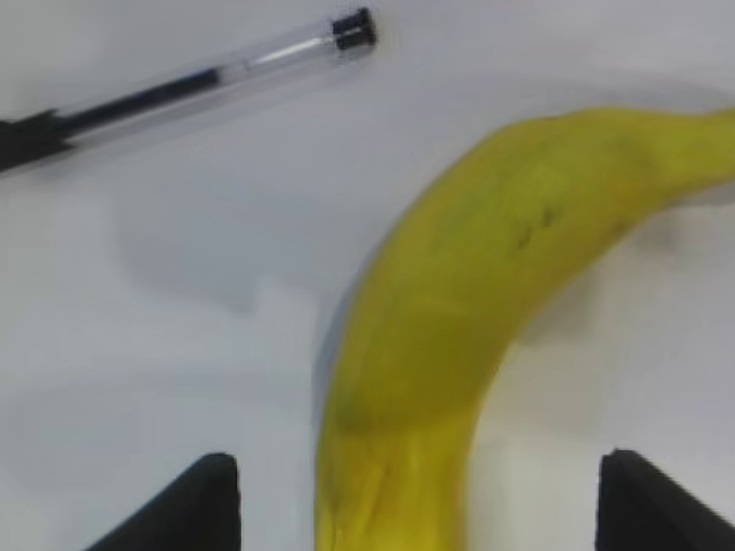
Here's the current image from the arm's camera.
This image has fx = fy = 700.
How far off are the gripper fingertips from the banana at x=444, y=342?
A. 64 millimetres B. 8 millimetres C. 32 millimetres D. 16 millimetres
C
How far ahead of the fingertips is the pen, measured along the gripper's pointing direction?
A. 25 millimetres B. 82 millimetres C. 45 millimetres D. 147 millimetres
B
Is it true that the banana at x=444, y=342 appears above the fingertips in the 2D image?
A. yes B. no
A
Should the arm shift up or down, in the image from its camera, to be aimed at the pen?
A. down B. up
B
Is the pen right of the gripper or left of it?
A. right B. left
B
